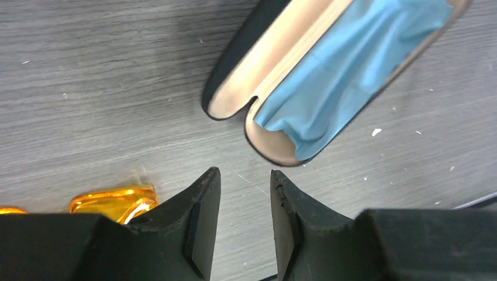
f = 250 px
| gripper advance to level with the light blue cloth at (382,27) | 7 cm. |
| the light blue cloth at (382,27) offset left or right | Right by 8 cm. |
